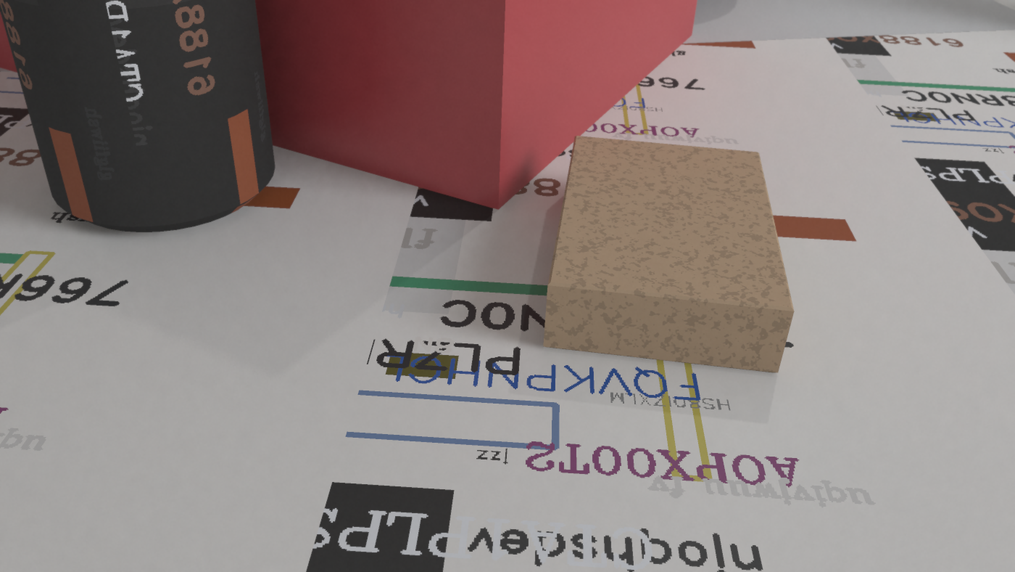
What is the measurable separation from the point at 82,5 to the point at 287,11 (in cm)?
9.4

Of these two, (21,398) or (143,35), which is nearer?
(21,398)

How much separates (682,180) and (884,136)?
0.533 feet

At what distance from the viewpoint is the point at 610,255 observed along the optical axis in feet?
0.960

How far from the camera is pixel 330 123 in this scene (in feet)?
1.268

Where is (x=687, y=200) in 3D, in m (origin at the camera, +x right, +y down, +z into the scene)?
(0.065, -0.031, 0.326)

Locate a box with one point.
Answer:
(668, 257)

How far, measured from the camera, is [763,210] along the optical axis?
322 mm

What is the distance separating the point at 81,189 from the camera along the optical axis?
329mm

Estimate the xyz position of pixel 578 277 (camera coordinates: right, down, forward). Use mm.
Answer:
(22, -3, 281)

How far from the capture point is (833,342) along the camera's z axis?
0.985 feet

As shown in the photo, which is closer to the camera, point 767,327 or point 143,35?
point 767,327

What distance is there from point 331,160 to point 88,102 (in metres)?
0.112

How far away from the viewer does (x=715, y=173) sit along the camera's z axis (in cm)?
34.5

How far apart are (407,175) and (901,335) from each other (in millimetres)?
203

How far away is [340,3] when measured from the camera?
1.159 feet

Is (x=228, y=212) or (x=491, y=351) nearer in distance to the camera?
(x=491, y=351)

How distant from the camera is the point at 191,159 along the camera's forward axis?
12.89 inches
